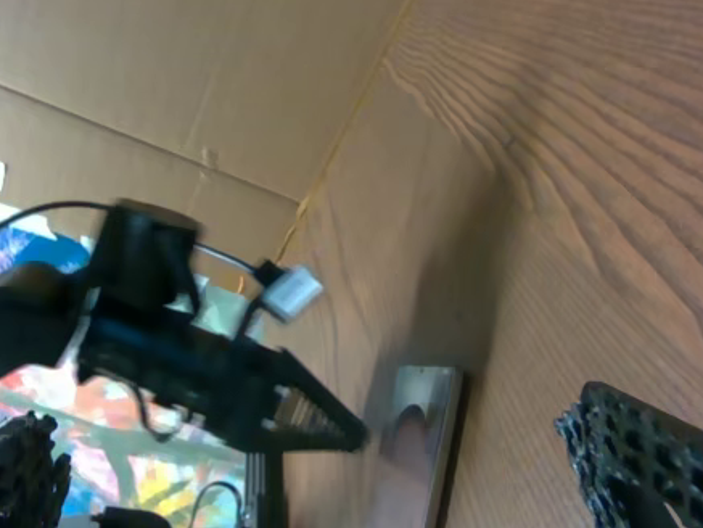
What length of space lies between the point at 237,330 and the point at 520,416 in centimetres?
18.0

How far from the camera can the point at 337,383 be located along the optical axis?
0.518m

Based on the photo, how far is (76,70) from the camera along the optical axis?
73.0 cm

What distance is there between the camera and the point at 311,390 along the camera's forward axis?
12.85 inches

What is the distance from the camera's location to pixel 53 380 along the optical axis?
1.025 metres

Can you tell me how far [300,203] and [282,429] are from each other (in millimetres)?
600

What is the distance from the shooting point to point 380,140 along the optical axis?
2.135ft

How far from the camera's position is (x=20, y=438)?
8.3 cm

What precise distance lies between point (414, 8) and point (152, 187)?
0.487m

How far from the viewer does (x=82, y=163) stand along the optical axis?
80.2 centimetres

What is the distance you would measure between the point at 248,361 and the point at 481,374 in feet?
0.470

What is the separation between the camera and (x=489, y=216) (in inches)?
14.86

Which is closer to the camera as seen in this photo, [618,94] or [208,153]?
[618,94]

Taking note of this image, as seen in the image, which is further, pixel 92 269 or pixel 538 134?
pixel 538 134

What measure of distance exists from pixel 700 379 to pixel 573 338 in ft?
0.212

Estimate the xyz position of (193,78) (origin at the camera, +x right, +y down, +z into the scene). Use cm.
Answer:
(-23.7, -28.0, 75.7)

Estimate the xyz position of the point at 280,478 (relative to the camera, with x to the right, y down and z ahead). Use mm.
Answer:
(-77, 230, 559)

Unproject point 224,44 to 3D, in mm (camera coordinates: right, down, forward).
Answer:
(-186, -321, 738)

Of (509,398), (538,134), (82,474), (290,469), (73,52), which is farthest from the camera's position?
(82,474)

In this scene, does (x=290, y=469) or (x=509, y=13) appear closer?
(x=509, y=13)

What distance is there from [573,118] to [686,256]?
5.06 inches

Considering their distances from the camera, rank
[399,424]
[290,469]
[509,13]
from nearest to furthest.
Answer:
1. [399,424]
2. [509,13]
3. [290,469]

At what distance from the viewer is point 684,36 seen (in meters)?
0.276
